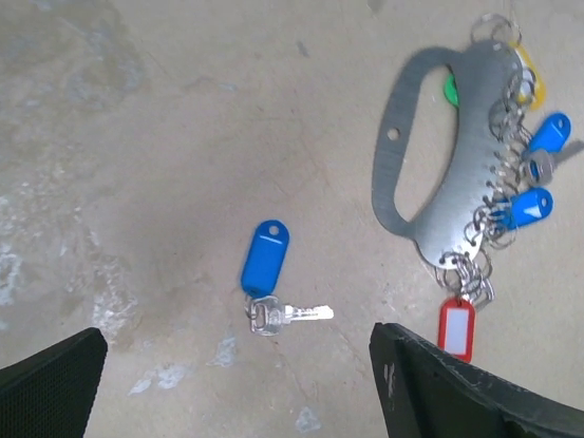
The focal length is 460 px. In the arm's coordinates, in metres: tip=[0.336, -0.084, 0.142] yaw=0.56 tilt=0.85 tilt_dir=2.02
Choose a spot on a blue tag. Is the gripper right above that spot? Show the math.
Blue tag: at (268, 247)
Spot straight below the gripper: (226, 297)
Error right in the picture ≈ 0.025 m
Error up in the picture ≈ 0.031 m
Picture right, in the arm's axes = (cos(yaw), sin(yaw)) = (cos(0.56), sin(0.56)) = (0.847, 0.531)
Picture up, in the arm's axes = (-sin(yaw), cos(yaw)) = (-0.531, 0.847)
Move = error right × picture right + error up × picture up = 0.025 × (0.847, 0.531) + 0.031 × (-0.531, 0.847) = (0.005, 0.040) m
New position = tip + move = (0.336, -0.084) + (0.005, 0.040) = (0.341, -0.044) m
Distance to move = √(0.005² + 0.040²) = 0.040 m
Lined up (within 0.02 m)? 0.040 ≥ 0.02, so no
